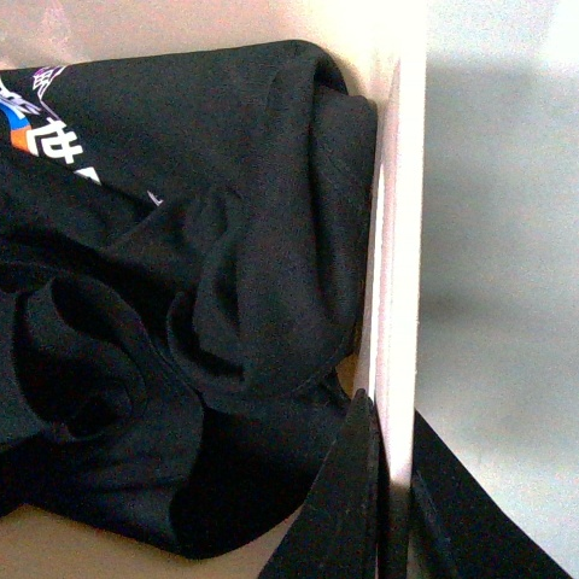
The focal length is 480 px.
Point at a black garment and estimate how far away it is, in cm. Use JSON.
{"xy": [148, 314], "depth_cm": 25.6}
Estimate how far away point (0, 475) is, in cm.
23.5
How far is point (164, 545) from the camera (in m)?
0.230
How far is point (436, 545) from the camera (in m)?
0.066
